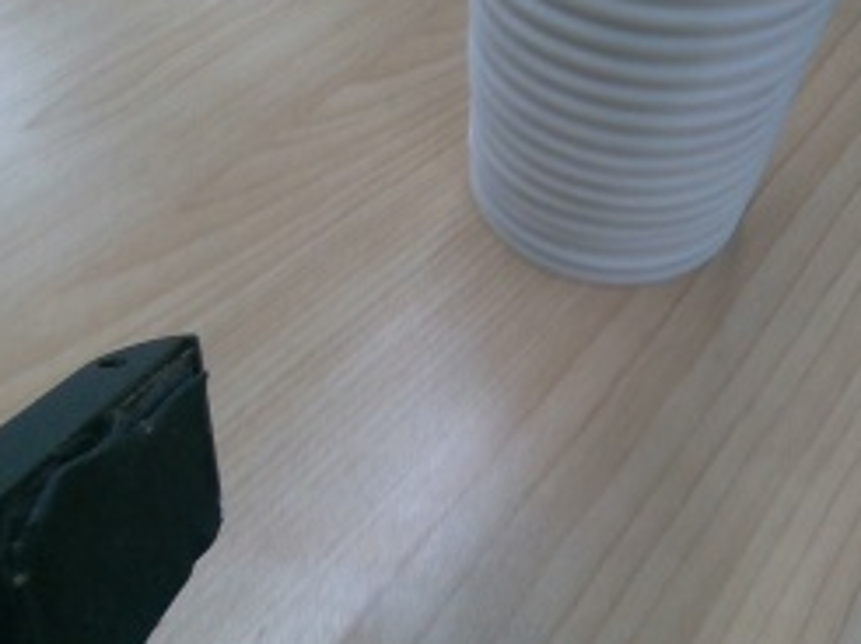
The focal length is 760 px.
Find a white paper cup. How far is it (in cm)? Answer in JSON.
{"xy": [638, 57], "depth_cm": 13.3}
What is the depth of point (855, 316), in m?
0.182
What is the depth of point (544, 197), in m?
0.168
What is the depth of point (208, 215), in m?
0.190
